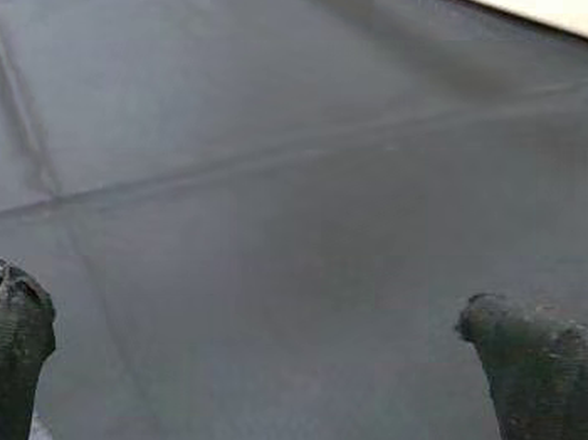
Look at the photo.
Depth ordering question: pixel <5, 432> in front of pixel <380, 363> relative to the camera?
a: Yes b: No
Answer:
a
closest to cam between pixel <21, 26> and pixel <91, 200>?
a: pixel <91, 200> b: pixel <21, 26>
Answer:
a
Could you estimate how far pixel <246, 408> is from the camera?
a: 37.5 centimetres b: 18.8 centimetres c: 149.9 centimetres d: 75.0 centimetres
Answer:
b
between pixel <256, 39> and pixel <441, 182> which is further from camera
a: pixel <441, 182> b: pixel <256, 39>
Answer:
b
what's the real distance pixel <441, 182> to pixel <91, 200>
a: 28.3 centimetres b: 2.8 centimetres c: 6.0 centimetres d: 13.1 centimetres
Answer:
d
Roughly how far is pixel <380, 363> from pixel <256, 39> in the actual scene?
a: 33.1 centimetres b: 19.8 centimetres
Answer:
b
